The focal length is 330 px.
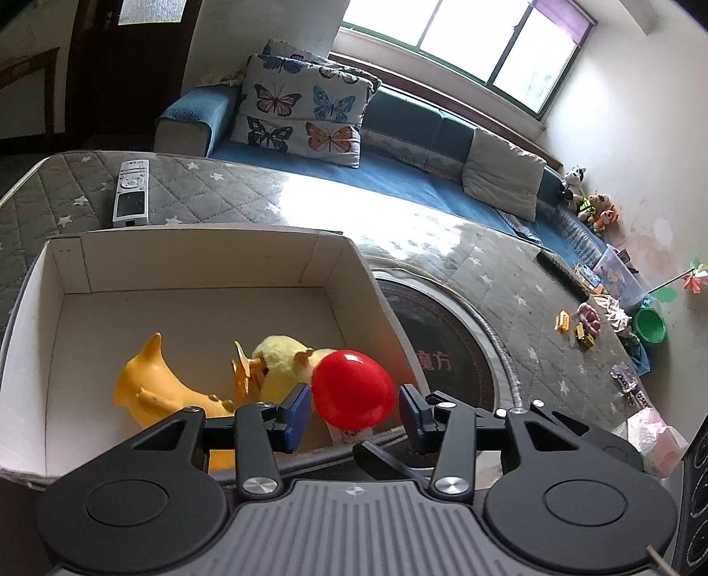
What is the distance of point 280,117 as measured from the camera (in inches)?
49.01

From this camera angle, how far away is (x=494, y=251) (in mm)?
573

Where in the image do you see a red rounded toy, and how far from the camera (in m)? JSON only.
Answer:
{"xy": [353, 389], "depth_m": 0.171}

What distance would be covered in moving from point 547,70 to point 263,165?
276.6 cm

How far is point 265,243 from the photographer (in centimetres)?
26.8

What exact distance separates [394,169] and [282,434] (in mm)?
1690

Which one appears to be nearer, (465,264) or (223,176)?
(223,176)

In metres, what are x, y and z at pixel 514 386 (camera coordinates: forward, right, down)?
(0.353, 0.187, 0.089)

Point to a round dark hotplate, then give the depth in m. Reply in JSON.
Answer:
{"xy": [447, 350], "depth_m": 0.356}

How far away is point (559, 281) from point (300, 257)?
1.955 feet

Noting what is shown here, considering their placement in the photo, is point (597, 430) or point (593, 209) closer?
point (597, 430)

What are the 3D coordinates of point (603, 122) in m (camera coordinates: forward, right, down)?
(1.702, 1.941, -1.488)

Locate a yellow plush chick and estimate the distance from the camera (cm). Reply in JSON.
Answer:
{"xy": [283, 363], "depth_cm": 20.2}

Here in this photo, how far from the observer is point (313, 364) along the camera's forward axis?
0.21 m

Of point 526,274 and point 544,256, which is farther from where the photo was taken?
point 544,256

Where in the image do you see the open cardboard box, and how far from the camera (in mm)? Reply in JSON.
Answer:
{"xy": [195, 262], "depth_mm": 254}

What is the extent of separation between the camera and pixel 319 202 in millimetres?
464

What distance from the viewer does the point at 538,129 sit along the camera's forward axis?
2.33m

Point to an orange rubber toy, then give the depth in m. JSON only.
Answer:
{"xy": [155, 386], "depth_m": 0.165}

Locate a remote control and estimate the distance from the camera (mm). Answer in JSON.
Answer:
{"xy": [132, 193], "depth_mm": 315}

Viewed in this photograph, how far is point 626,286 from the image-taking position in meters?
1.46

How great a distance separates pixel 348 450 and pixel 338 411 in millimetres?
23

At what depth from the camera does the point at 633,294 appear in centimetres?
141.8
